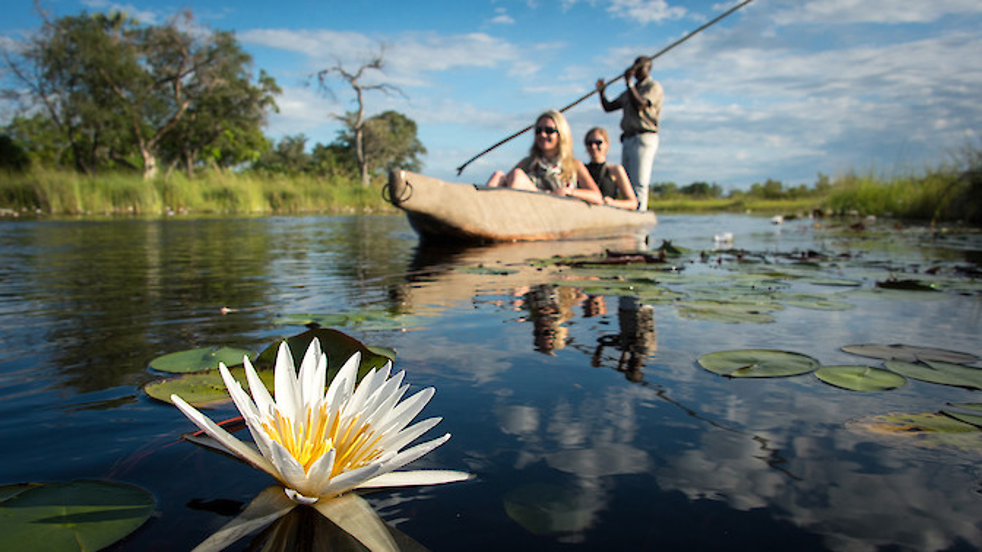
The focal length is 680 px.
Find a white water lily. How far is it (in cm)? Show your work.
Location: (329, 427)
Edges: (171, 397), (466, 473)
Apparent size = sqrt((466 - 171)^2 + (473 - 397)^2) = 305 px
True size ≈ 14.0 cm
Distance from the camera = focal length * true size / apparent size = 680 * 14.0 / 305 = 31.2 cm
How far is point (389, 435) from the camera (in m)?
0.32
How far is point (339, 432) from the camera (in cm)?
31.1
